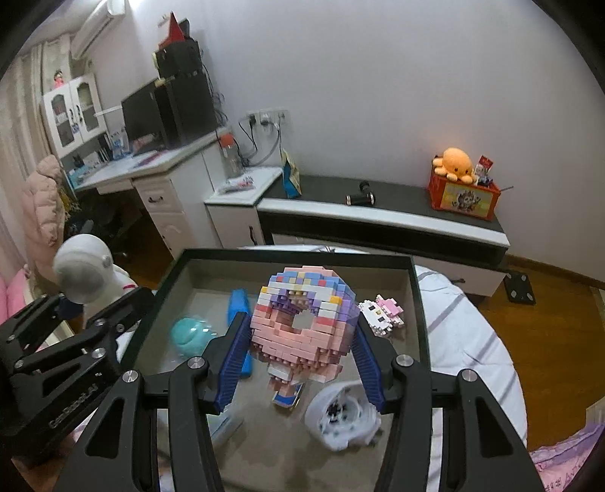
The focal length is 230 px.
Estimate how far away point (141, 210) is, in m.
2.06
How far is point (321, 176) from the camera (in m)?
1.20
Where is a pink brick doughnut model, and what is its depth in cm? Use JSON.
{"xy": [297, 356], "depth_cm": 9.4}
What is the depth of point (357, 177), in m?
1.16
